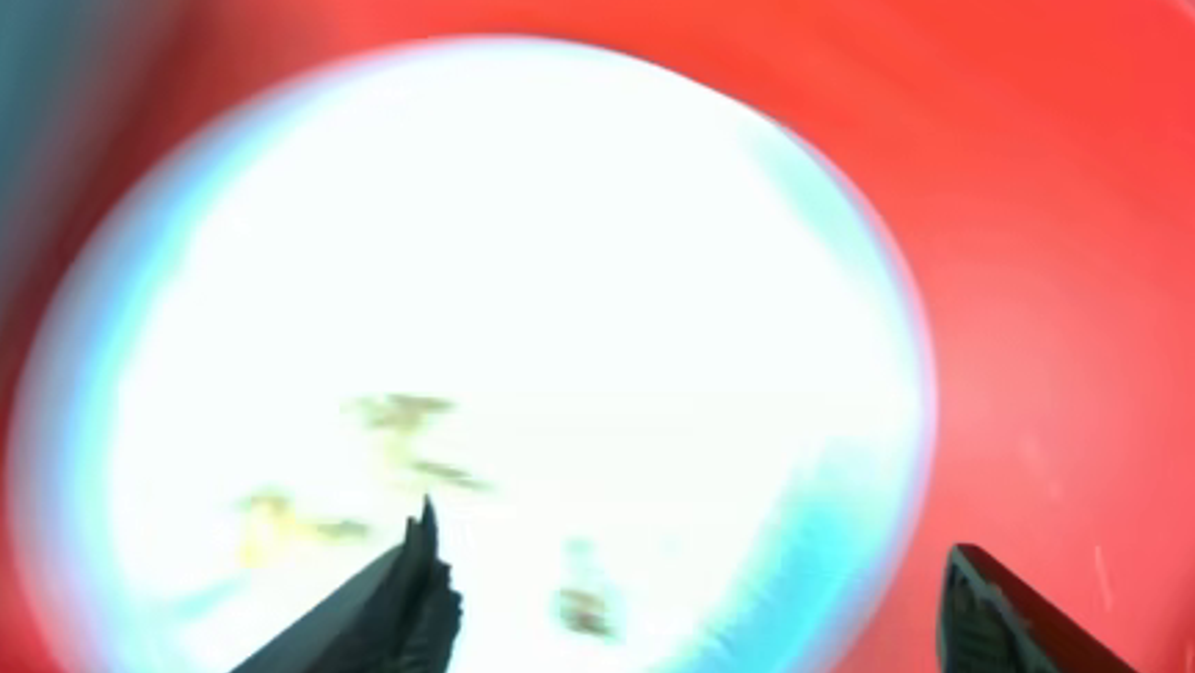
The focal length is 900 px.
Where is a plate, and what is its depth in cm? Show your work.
Position in the image: (503, 299)
Endpoints: (20, 402), (931, 402)
Span in pixels = 931 - 20 = 911 px
Actual span ≈ 21.6 cm
Depth = focal length * actual span / span in pixels = 900 * 21.6 / 911 = 21.3 cm
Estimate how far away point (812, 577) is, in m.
0.250
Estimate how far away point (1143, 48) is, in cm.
25.8
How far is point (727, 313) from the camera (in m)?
0.221
